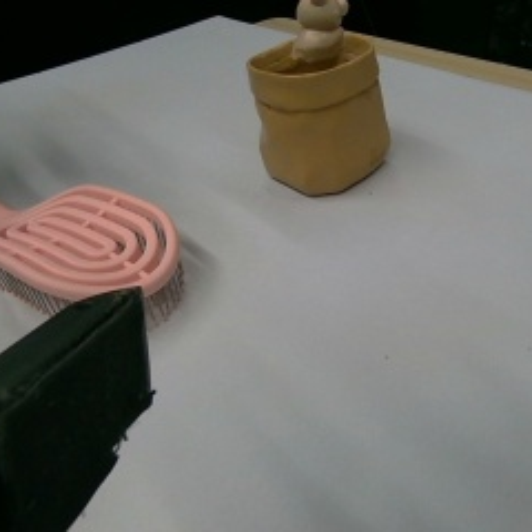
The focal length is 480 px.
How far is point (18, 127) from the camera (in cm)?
42.5
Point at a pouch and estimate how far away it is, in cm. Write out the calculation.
Pixel: (320, 118)
Edge pixels: (262, 125), (383, 106)
Size in the image = sqrt((383 - 262)^2 + (125 - 106)^2) = 122 px
True size ≈ 7.4 cm
Depth = focal length * true size / size in the image = 480 * 7.4 / 122 = 29.1 cm
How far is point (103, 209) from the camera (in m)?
0.255
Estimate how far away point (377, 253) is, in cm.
25.8
